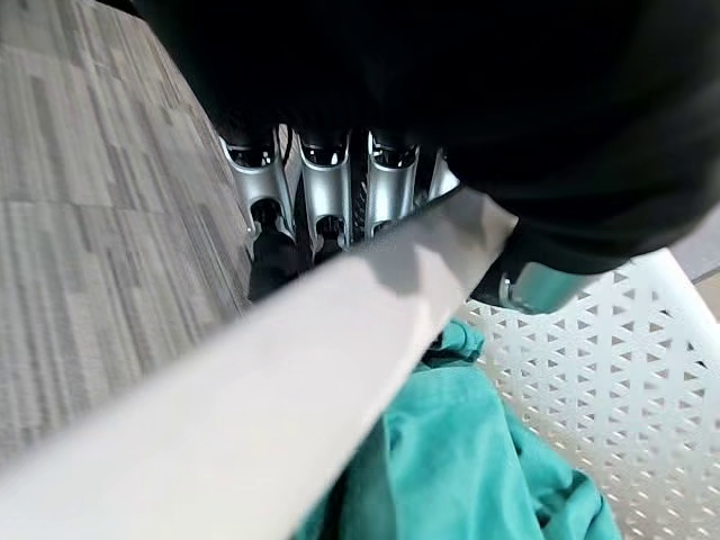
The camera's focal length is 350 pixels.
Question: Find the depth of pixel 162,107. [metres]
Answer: Approximately 0.972 m.

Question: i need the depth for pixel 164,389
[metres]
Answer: Roughly 0.043 m.

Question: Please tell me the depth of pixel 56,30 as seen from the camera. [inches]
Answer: It's 34.6 in away.

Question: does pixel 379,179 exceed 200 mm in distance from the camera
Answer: No.

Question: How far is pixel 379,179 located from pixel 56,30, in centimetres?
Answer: Around 128.2 cm.

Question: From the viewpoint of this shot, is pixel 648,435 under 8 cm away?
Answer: No.

